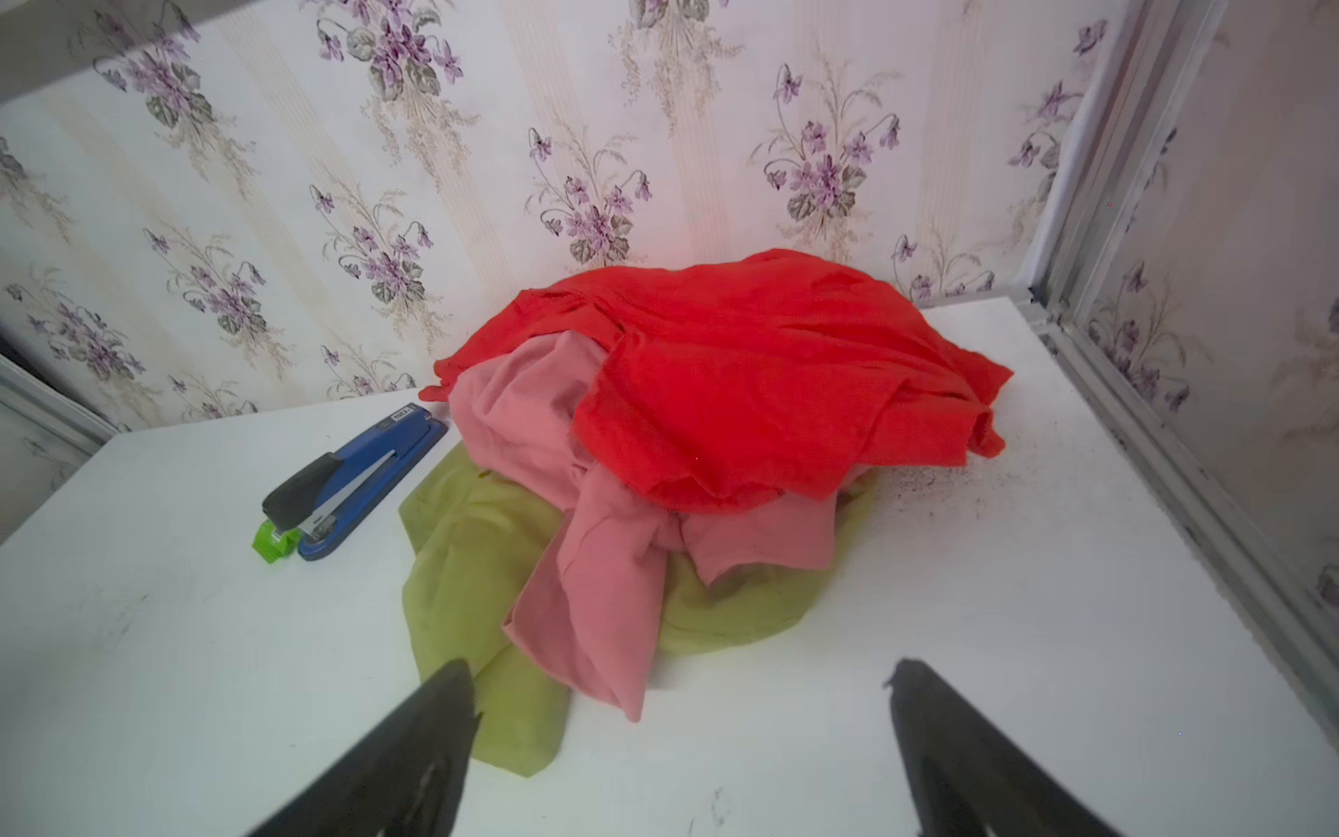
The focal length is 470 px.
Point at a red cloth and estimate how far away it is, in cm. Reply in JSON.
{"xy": [778, 373], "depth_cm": 30.9}
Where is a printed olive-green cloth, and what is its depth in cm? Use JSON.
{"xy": [481, 527], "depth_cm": 28.4}
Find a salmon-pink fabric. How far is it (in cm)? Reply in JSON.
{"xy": [583, 620], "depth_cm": 25.8}
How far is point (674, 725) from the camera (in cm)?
27.1
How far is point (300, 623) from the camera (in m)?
0.38
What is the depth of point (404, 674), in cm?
32.8
